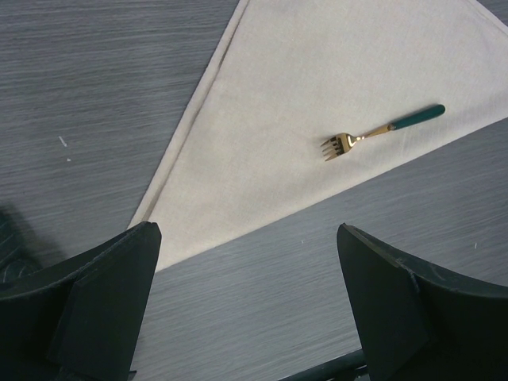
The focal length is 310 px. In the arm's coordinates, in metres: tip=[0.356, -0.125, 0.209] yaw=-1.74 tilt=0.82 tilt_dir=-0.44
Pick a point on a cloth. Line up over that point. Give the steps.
Cloth: at (302, 71)
Going straight down, the gripper lands at: (200, 193)
Gap right in the picture ~ 0.115 m
Gap up in the picture ~ 0.133 m
Picture right, in the arm's axes = (cos(yaw), sin(yaw)) = (cos(-1.74), sin(-1.74)) = (-0.168, -0.986)
Picture up, in the arm's axes = (-sin(yaw), cos(yaw)) = (0.986, -0.168)
Move = gap right * picture right + gap up * picture up = 0.115 * (-0.168, -0.986) + 0.133 * (0.986, -0.168) = (0.112, -0.136) m
Goal = tip + move = (0.356, -0.125) + (0.112, -0.136) = (0.468, -0.261) m
Distance to move = sqrt(0.112**2 + (-0.136)**2) = 0.176 m
Lined up before the move (within 0.02 m)? 0.176 >= 0.02, so no
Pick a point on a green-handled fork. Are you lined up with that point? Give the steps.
Green-handled fork: at (339, 144)
Going straight down, the gripper lands at: (200, 193)
Gap right in the picture ~ 0.164 m
Gap up in the picture ~ 0.052 m
Picture right, in the arm's axes = (cos(yaw), sin(yaw)) = (cos(-1.74), sin(-1.74)) = (-0.168, -0.986)
Picture up, in the arm's axes = (-sin(yaw), cos(yaw)) = (0.986, -0.168)
Move = gap right * picture right + gap up * picture up = 0.164 * (-0.168, -0.986) + 0.052 * (0.986, -0.168) = (0.024, -0.170) m
Goal = tip + move = (0.356, -0.125) + (0.024, -0.170) = (0.380, -0.295) m
Distance to move = sqrt(0.024**2 + (-0.170)**2) = 0.172 m
Lined up (within 0.02 m)? 0.172 >= 0.02, so no
